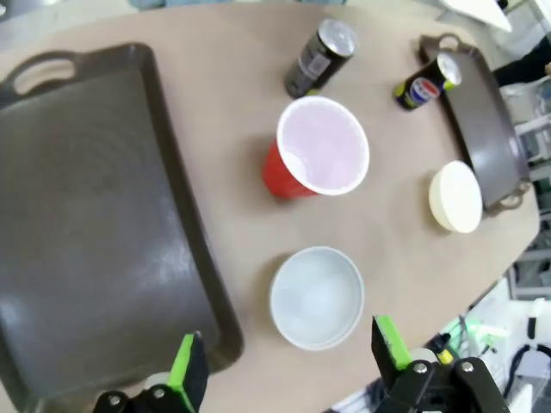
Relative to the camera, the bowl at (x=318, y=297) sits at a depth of 36.0 centimeters.
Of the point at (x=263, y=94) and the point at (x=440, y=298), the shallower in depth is the point at (x=263, y=94).
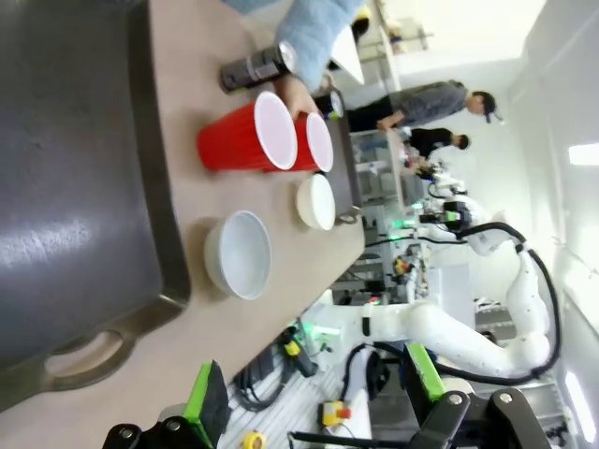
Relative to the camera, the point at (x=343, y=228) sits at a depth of 100.6 centimeters.
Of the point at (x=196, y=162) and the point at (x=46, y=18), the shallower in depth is the point at (x=46, y=18).
